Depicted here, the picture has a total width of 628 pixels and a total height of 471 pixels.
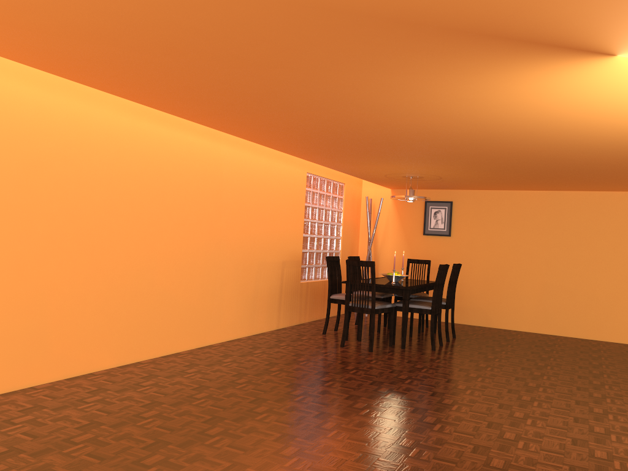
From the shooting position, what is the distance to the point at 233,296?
16.3 ft

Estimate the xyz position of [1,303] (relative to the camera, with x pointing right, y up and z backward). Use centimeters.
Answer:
(-172, -38, -300)

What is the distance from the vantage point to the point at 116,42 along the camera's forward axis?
2211mm

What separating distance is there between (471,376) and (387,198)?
3.70 metres

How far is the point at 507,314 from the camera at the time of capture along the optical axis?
669 centimetres

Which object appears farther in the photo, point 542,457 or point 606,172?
point 606,172

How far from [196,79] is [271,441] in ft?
5.85

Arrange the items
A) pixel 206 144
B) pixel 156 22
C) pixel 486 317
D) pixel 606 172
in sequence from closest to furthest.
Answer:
pixel 156 22 < pixel 206 144 < pixel 606 172 < pixel 486 317

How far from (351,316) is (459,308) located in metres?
1.37

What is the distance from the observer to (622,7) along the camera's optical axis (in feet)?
5.39

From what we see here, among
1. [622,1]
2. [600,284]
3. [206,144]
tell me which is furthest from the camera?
[600,284]

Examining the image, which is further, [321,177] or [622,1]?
[321,177]

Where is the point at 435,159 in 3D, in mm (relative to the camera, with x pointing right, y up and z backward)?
(1049, 656, -4711)

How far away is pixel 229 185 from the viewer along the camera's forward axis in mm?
4823

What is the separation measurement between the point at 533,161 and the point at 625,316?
2.79 meters

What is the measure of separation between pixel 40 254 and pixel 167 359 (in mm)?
1300

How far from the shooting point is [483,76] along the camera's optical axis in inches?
93.8

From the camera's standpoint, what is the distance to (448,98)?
2.76 m

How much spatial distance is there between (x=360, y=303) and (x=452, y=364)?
37.4 inches

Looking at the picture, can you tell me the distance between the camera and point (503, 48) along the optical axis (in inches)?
80.2

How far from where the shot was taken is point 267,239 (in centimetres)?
544

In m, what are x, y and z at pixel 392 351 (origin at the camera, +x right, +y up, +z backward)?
(0.71, -1.04, -4.90)

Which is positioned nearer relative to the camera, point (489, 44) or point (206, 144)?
point (489, 44)
